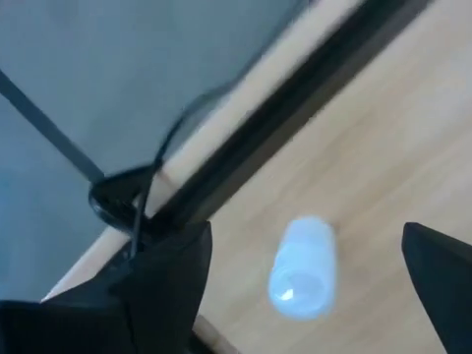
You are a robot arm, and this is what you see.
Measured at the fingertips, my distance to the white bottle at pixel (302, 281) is 5 centimeters.
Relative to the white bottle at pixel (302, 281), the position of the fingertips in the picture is higher.
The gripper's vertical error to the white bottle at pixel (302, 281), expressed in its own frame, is 4 centimeters down.
